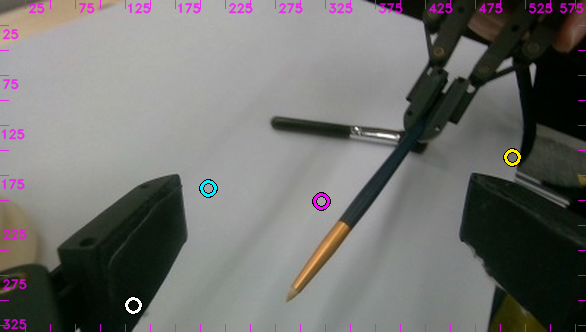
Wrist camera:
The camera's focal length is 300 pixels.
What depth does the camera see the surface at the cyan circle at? 0.235 m
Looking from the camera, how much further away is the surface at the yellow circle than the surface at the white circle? 0.229 m
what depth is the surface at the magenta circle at 0.240 m
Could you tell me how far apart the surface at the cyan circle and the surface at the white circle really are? 0.173 m
